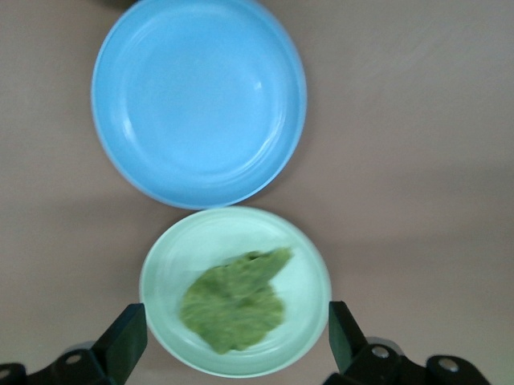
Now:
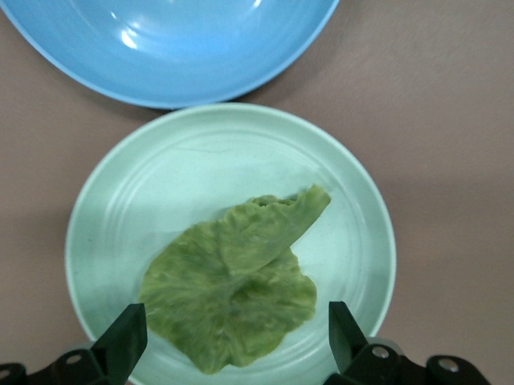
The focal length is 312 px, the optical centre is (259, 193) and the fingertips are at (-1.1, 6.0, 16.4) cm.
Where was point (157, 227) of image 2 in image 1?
[190, 267]
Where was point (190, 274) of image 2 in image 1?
[210, 296]
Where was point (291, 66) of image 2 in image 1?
[269, 184]
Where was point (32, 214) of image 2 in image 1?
[115, 261]
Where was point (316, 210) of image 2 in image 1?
[283, 262]
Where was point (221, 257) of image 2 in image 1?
[227, 287]
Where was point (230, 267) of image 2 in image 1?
[233, 293]
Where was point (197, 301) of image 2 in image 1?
[213, 312]
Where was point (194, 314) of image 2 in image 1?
[212, 319]
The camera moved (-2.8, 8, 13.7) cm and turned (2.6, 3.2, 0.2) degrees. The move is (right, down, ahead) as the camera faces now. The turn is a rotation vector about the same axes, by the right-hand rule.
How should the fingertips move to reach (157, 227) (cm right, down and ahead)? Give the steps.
Match in image 1: (190, 267)
Lens distortion: small
Without the rotation = (190, 267) rotated by (-2.6, -3.2, -0.2) degrees = (171, 284)
Disparity in y = 284 − 227 = 57 px
Pixels from centre = 284 − 193 = 91 px
Depth = (focal length × move down − pixels from centre × move ahead) ÷ disparity = (312 × 8 − 91 × 13.7) ÷ 57 = (2496 − 1246.7) ÷ 57 = 1249.3 ÷ 57 = 21.9 cm
Right of the camera = (x − centre x) × depth ÷ focal length = (157 − 259) × 21.9 ÷ 312 = -7.2 cm
Down from the camera = (y − centre y) × depth ÷ focal length = (227 − 193) × 21.9 ÷ 312 = 2.4 cm
From the fingertips = (right, down, depth) − fingertips = (-7.2, 2.4, 21.9) − (-1.1, 6.0, 16.4) = (-6.1, -3.6, 5.5) cm
Between the fingers? no
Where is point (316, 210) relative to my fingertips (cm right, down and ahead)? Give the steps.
Match in image 1: (283, 262)
Lens distortion: small
Without the rotation = (283, 262) rotated by (-2.6, -3.2, -0.2) degrees = (266, 277)
Disparity in y = 277 − 210 = 67 px
Pixels from centre = 277 − 193 = 84 px
Depth = (focal length × move down − pixels from centre × move ahead) ÷ disparity = (312 × 8 − 84 × 13.7) ÷ 67 = (2496 − 1150.8) ÷ 67 = 1345.2 ÷ 67 = 20.1 cm
Right of the camera = (x − centre x) × depth ÷ focal length = (316 − 259) × 20.1 ÷ 312 = 3.7 cm
Down from the camera = (y − centre y) × depth ÷ focal length = (210 − 193) × 20.1 ÷ 312 = 1.1 cm
From the fingertips = (right, down, depth) − fingertips = (3.7, 1.1, 20.1) − (-1.1, 6.0, 16.4) = (4.8, -4.9, 3.7) cm
Between the fingers? no
